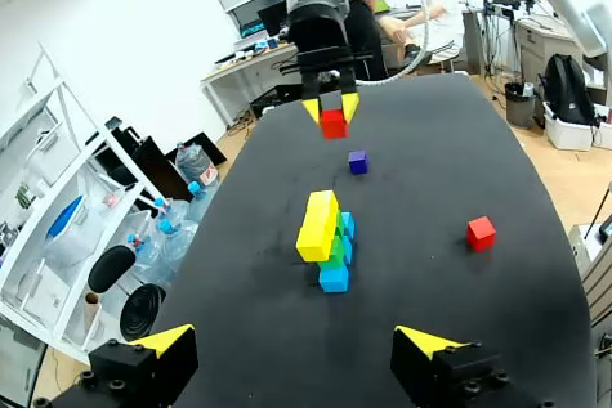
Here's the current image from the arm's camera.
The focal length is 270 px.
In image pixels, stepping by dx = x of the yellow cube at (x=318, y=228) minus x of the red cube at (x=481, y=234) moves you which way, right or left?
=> left
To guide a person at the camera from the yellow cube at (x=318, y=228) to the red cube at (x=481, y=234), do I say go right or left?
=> right
